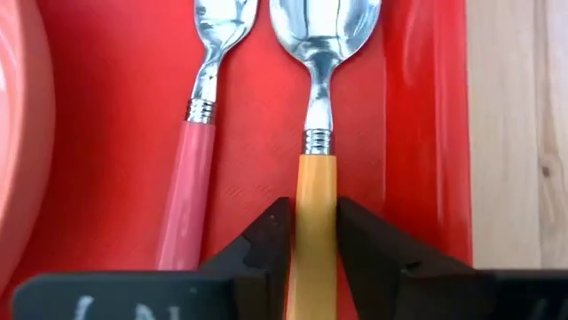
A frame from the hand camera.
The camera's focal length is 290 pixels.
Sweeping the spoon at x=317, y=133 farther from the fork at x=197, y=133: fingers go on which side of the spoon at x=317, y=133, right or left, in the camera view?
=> Left
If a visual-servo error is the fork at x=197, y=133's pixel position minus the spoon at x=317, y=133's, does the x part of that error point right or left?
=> Left
